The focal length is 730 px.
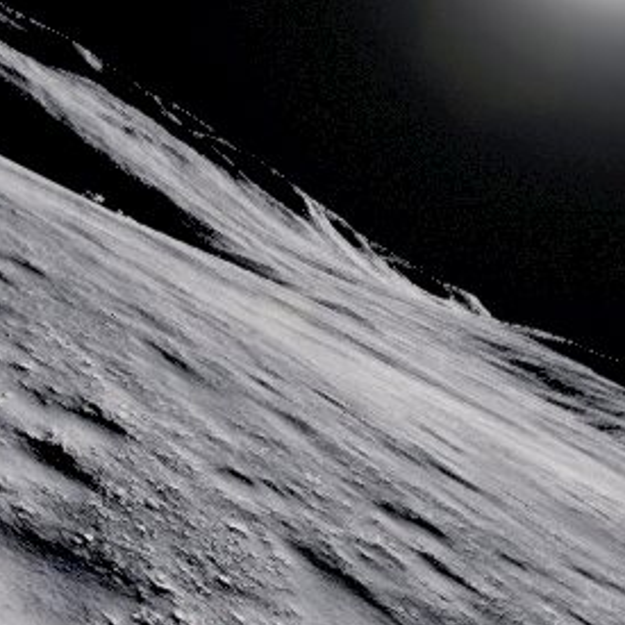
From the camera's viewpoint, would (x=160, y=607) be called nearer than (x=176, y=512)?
Yes

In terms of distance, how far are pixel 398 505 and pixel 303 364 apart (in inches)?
236

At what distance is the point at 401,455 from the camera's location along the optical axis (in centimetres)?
1095

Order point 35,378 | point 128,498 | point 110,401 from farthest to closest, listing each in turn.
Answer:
point 110,401, point 35,378, point 128,498

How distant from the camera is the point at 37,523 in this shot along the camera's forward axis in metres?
3.84

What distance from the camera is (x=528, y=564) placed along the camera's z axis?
901 cm

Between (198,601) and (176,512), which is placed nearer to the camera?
(198,601)

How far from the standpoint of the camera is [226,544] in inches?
195

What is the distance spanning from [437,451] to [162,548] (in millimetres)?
9236

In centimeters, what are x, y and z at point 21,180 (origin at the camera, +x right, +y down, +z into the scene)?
(-1903, -839, 4666)

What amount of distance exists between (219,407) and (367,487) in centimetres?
193

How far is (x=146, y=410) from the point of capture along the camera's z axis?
663 cm

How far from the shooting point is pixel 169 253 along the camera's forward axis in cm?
5196

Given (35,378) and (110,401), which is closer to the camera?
(35,378)

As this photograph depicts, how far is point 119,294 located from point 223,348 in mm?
1803

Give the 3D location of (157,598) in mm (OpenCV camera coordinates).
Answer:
(-869, 1622, 3832)

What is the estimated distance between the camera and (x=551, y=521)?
41.2 ft

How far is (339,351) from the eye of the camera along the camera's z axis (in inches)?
1779

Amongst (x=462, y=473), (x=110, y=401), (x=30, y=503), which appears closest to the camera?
(x=30, y=503)

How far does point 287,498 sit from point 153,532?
7.14 feet

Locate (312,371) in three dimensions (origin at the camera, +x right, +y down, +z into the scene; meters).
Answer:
(-0.07, 1.19, 13.84)

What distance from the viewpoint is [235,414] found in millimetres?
8123

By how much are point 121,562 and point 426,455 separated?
8579 millimetres
